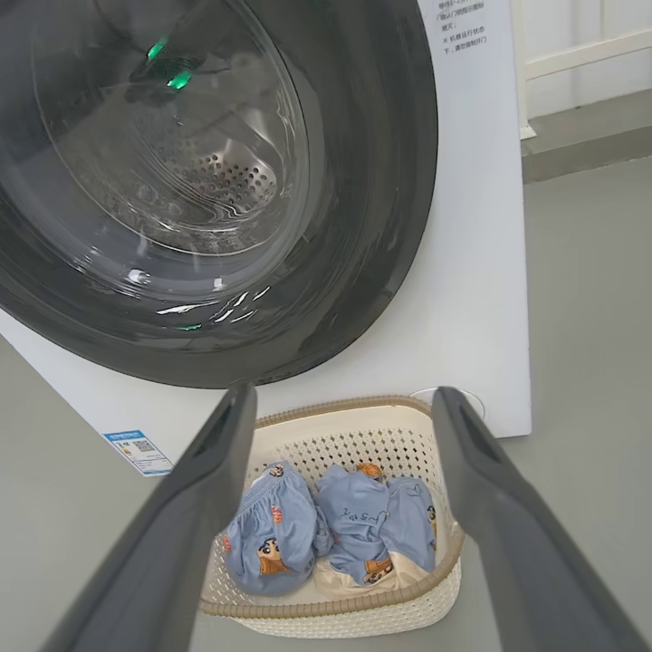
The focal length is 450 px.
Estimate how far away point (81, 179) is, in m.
0.417
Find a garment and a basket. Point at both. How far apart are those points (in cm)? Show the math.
Garment: pixel (276, 540), depth ~ 45.0 cm
Basket: pixel (377, 431), depth ~ 52.5 cm
Difference across the image ~ 14.2 cm
Depth difference = 52.5 - 45.0 = 7.5 cm
Distance = sqrt(difference across the image**2 + depth difference**2) = sqrt(14.2**2 + 7.5**2) = 16.1 cm
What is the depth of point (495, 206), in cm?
36.0
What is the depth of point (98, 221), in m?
0.436
